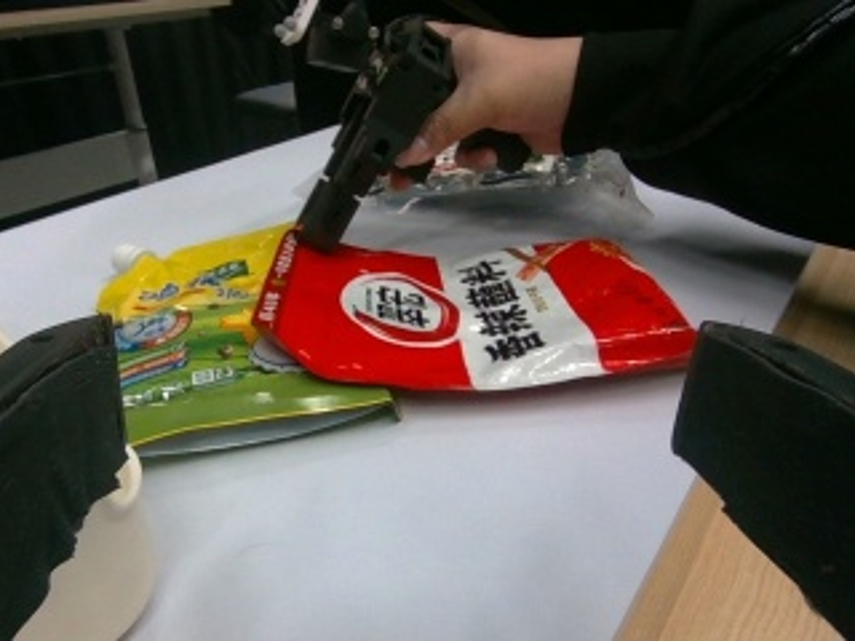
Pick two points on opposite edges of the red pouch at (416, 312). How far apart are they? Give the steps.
Actual size ≈ 20.0 cm
Endpoints: (257, 308), (685, 319)
Size in pixels = sqrt((685 - 257)^2 + (319 - 308)^2) = 428 px
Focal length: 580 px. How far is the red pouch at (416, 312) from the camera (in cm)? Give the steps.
Depth = focal length * actual size / size in pixels = 580 * 20.0 / 428 = 27.1 cm
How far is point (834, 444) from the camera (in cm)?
6.5
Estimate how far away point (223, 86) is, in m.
2.346
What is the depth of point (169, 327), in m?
0.285
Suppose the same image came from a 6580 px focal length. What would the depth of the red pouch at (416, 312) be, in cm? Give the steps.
Depth = focal length * actual size / size in pixels = 6580 * 20.0 / 428 = 307.5 cm
